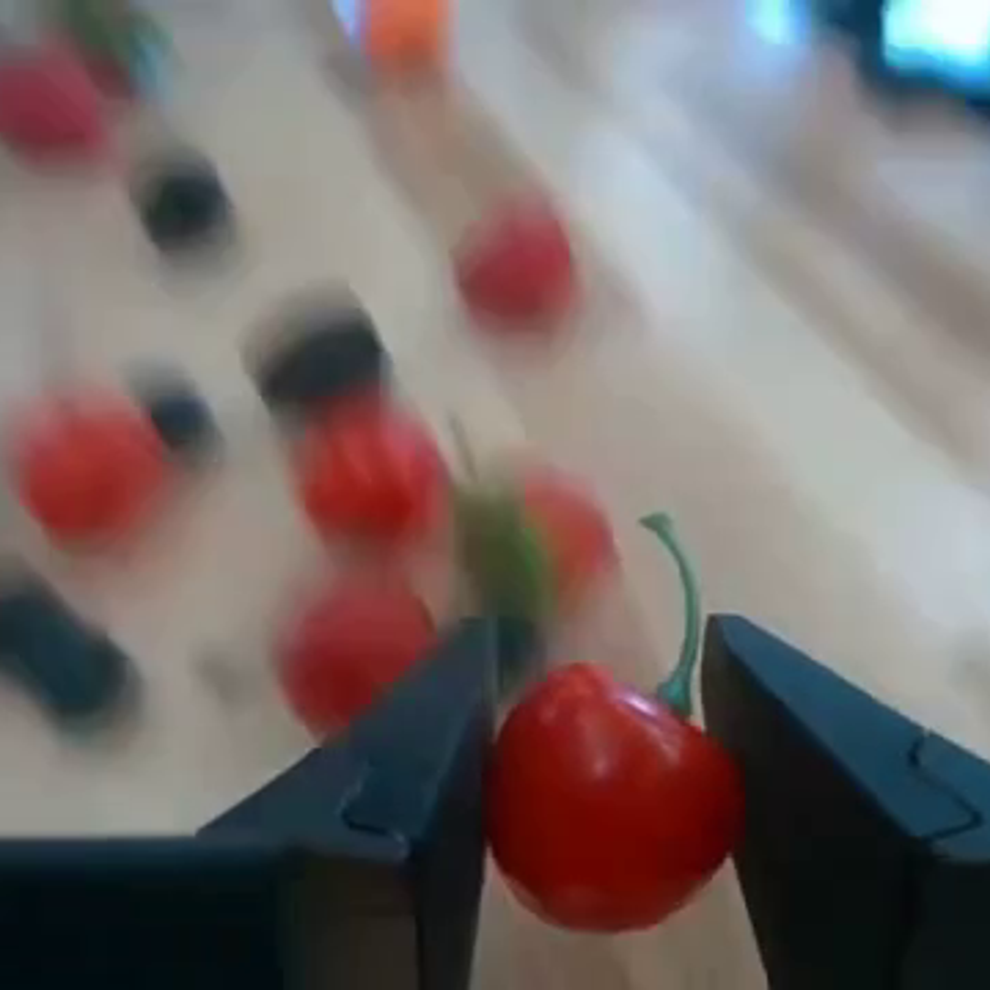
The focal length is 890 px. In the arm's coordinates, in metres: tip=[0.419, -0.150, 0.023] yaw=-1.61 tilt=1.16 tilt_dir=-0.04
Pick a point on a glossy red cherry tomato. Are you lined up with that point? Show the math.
Glossy red cherry tomato: at (369, 468)
Going straight down, the gripper lands at: (603, 777)
Error right in the image ≈ -0.037 m
Error up in the image ≈ 0.043 m
Image right, in the arm's axes = (cos(yaw), sin(yaw)) = (cos(-1.61), sin(-1.61)) = (-0.039, -0.999)
Image up, in the arm's axes = (-sin(yaw), cos(yaw)) = (0.999, -0.039)
Move = error right × image right + error up × image up = -0.037 × (-0.039, -0.999) + 0.043 × (0.999, -0.039) = (0.044, 0.035) m
Target = tip + move = (0.419, -0.150) + (0.044, 0.035) = (0.463, -0.115) m
Length of the move = √(0.044² + 0.035²) = 0.056 m
Lined up (within 0.02 m)? 0.056 ≥ 0.02, so no
